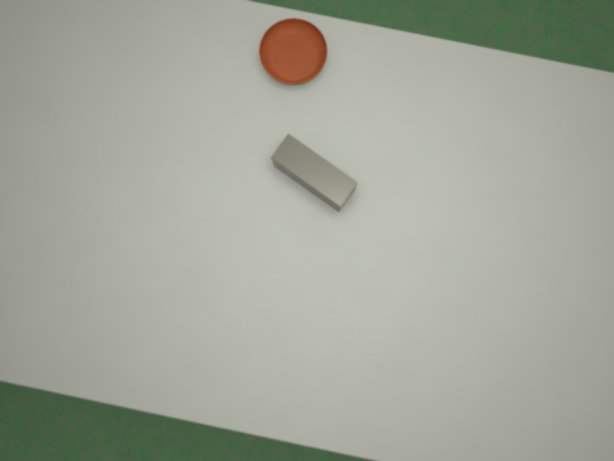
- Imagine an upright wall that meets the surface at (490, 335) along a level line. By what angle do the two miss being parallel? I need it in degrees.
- Roughly 90 deg
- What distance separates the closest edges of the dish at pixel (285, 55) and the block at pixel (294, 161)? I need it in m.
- Roughly 0.076 meters
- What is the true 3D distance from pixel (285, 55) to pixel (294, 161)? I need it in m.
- Roughly 0.166 meters
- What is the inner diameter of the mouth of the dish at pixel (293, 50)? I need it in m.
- Roughly 0.088 meters
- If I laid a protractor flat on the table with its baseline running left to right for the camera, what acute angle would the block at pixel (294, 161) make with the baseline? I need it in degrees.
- Roughly 36 deg
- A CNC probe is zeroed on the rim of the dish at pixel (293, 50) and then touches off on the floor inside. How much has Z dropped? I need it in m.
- Roughly 0.018 meters
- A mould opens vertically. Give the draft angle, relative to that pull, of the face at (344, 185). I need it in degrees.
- Roughly 90 deg
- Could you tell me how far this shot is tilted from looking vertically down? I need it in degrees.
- Roughly 7 deg
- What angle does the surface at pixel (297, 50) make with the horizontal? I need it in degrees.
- Roughly 0 deg
